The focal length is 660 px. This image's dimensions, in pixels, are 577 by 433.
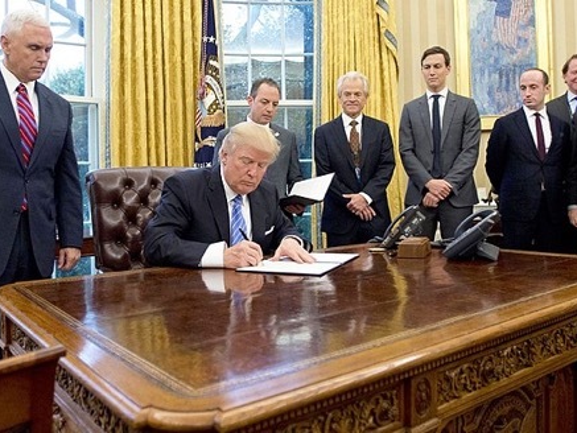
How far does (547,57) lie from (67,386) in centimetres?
542

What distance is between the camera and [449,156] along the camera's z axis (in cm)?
406

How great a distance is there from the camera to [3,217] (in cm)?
248

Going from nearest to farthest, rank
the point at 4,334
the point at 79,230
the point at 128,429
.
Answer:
the point at 128,429
the point at 4,334
the point at 79,230

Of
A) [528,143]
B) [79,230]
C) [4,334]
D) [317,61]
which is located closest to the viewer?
[4,334]

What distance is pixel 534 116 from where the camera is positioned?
396 cm

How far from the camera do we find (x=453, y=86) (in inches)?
231

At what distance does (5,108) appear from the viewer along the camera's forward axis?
99.1 inches

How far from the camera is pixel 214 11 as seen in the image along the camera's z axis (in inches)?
195

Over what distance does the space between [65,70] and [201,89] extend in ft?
3.34

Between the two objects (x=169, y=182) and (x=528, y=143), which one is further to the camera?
(x=528, y=143)

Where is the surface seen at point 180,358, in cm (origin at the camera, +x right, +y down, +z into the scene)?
(-18, 24, 110)

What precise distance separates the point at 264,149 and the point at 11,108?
3.35ft

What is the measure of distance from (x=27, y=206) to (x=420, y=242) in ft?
5.00

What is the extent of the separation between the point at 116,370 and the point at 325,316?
527 mm

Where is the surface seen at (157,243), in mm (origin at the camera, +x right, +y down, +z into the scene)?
(-467, 97, 2342)

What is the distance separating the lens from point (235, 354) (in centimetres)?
112

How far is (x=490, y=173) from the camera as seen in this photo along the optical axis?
413 cm

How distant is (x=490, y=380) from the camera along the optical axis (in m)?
1.38

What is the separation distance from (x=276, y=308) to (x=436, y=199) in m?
2.57

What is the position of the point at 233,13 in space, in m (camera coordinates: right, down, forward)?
(-0.46, -1.68, 5.45)

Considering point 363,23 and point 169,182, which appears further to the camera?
point 363,23

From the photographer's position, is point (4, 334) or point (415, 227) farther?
point (415, 227)
